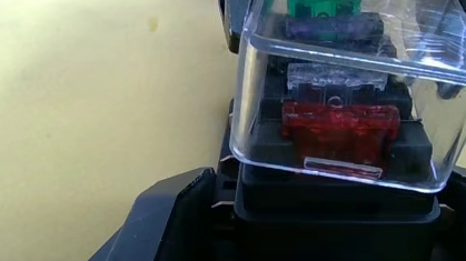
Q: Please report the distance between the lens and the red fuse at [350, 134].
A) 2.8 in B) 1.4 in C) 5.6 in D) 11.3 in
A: A
